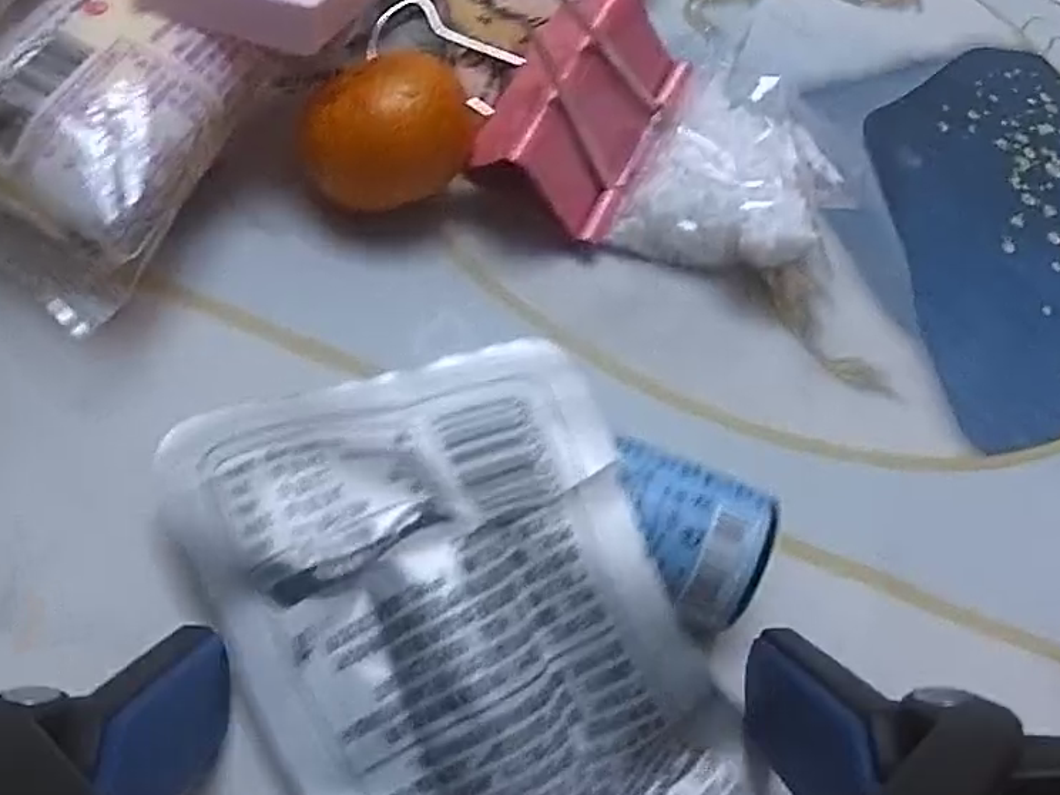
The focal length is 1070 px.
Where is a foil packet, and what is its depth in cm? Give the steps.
Location: (486, 707)
Edges: (281, 767), (657, 577)
Size in pixels = √((657 − 281)² + (767 − 577)²) = 421 px
Physical size ≈ 6.2 cm
Depth = focal length × physical size / size in pixels = 1070 × 6.2 / 421 = 15.8 cm
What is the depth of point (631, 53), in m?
0.222
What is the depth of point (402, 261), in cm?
22.1
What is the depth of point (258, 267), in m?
0.214
